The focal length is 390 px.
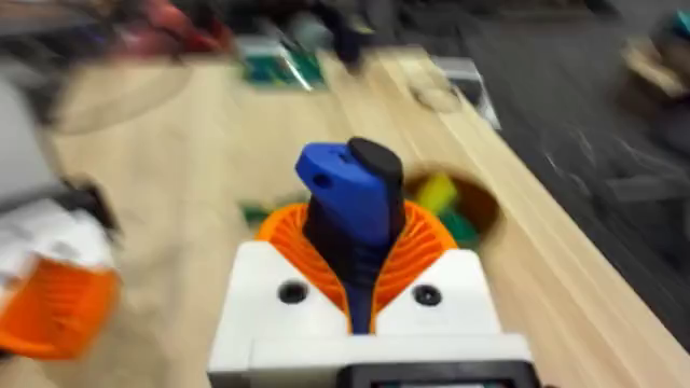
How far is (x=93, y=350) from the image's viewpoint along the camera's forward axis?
40.1cm

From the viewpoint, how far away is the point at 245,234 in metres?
0.526
